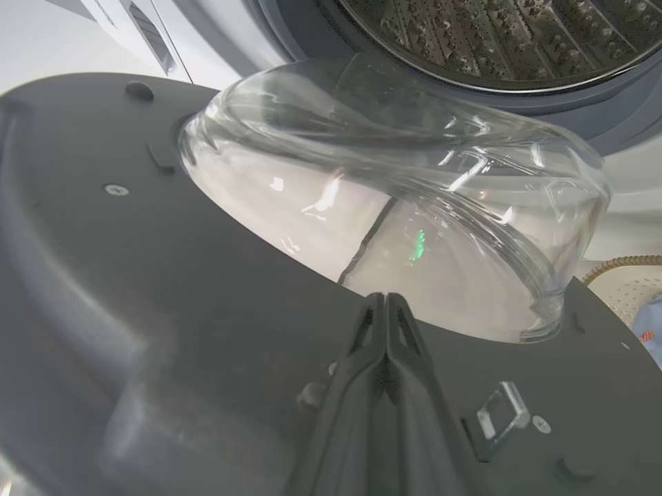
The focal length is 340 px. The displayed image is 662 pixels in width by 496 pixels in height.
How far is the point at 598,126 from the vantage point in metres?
0.237

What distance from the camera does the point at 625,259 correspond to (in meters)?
0.377

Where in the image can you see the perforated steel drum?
(500, 41)

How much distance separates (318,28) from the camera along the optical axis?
0.338 m

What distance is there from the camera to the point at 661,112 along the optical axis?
18.8cm

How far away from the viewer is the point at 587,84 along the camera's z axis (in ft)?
0.893

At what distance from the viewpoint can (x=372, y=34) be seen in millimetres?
393

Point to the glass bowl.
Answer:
(403, 206)

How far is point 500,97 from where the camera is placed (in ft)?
1.180
